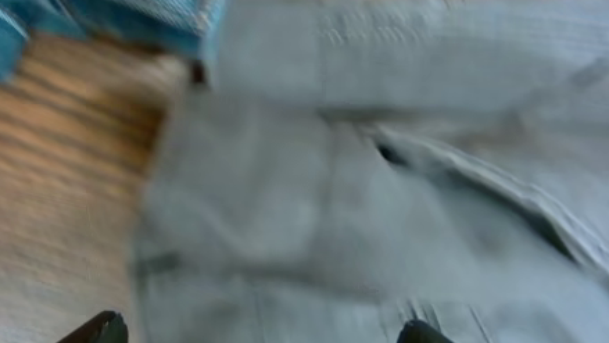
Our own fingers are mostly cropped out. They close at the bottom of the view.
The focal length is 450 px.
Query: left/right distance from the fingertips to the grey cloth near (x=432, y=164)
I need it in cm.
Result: Right by 7 centimetres
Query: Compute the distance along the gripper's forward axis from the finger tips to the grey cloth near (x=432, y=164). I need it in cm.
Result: 10 centimetres
